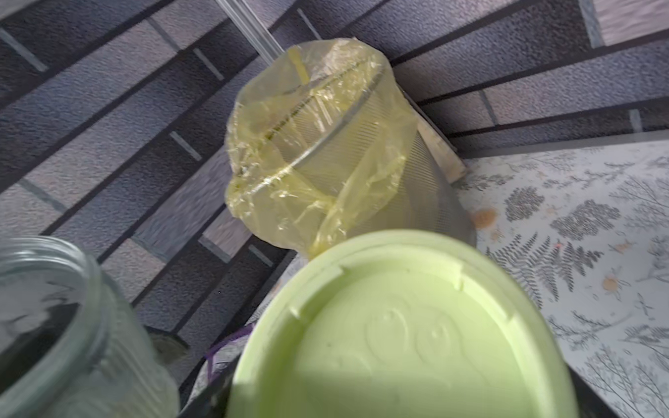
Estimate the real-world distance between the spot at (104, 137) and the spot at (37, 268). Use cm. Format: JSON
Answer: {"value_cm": 61.7}
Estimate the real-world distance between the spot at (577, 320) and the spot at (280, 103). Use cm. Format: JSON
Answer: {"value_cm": 44.4}
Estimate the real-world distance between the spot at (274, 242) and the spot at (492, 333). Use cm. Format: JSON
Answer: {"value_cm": 32.5}
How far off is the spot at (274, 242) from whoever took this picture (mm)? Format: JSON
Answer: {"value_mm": 389}
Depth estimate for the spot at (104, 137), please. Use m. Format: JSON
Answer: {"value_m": 0.669}
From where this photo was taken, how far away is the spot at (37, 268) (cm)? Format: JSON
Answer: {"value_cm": 14.7}
